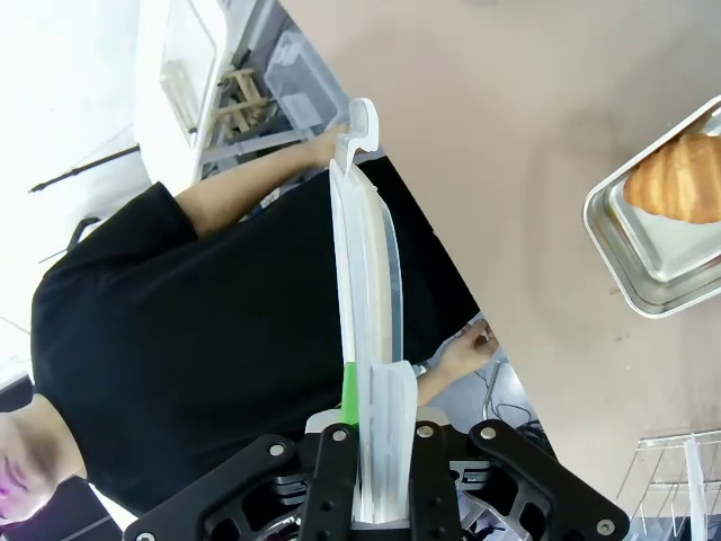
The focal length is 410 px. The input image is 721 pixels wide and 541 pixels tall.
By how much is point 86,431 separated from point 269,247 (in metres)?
0.355

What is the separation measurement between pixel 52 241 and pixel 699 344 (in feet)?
11.159

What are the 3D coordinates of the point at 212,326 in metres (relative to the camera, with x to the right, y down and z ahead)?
(-0.183, 0.066, 0.476)

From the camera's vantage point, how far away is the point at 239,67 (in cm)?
218.1

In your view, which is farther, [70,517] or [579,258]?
[70,517]

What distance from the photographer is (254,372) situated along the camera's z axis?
482 millimetres

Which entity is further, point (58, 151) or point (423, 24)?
point (58, 151)

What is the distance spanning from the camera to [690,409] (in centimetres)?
32.8

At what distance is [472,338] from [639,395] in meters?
0.342

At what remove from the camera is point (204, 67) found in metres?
0.806

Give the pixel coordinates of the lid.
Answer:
(366, 259)

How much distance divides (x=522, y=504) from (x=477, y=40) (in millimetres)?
405

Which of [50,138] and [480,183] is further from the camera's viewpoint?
[50,138]

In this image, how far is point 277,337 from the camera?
0.501 meters

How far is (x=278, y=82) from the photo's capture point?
203.5 centimetres

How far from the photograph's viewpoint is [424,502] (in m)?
0.078

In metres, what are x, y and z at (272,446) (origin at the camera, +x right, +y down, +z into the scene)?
(-0.023, 0.046, 0.099)

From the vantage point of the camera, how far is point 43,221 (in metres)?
2.185
